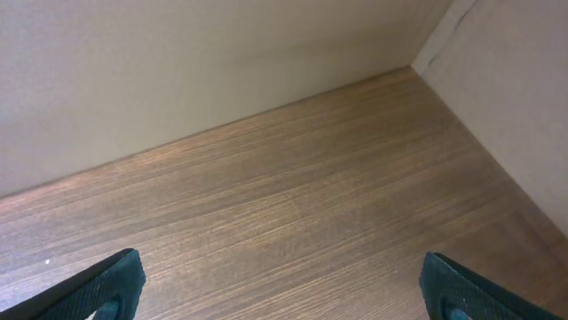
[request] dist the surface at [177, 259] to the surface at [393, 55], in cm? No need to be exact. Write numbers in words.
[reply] Forty-five centimetres.
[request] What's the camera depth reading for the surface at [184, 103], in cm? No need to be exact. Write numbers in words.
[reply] Thirty-six centimetres.
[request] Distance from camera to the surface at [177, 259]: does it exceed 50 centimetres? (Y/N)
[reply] N.
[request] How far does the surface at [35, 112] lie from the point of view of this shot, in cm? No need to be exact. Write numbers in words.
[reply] Twenty-nine centimetres.
